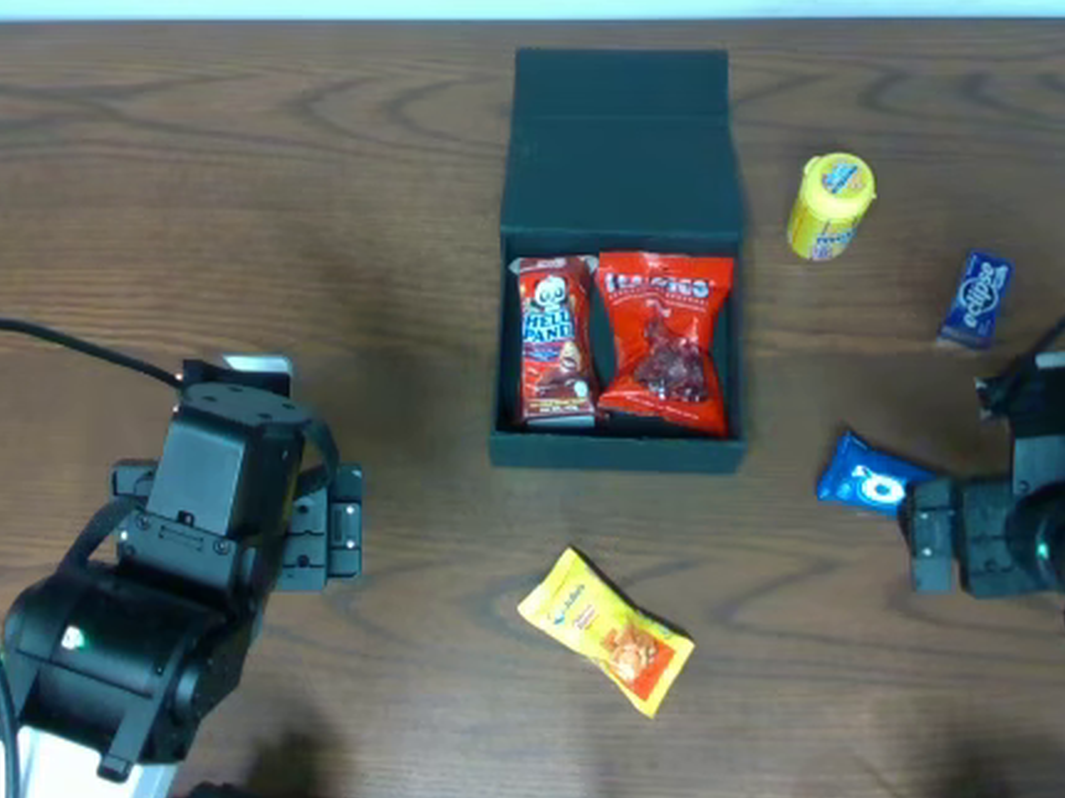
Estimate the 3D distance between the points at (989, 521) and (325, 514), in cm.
36.6
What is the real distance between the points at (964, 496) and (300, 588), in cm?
37.2
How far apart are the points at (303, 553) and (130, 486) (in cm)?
10.4
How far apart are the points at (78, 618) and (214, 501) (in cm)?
7.2
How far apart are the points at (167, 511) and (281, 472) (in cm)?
5.2
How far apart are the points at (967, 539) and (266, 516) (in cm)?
37.8
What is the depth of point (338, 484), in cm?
64.7
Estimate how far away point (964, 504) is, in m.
0.625
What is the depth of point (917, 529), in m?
0.644
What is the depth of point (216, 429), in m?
0.481
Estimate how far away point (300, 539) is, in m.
0.625
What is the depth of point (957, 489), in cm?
63.5
